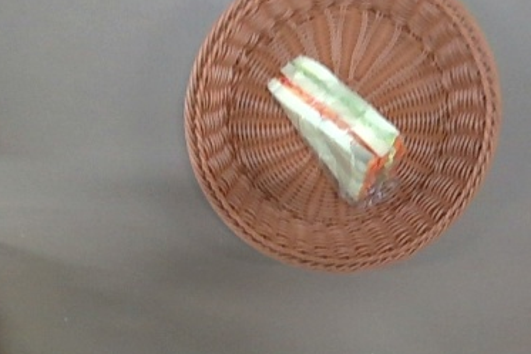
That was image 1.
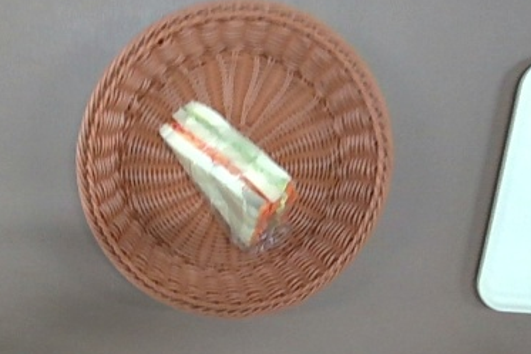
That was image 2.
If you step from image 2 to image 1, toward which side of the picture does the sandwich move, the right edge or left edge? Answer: Right edge
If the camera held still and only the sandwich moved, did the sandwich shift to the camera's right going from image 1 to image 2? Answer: No
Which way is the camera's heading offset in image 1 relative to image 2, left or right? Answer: Left
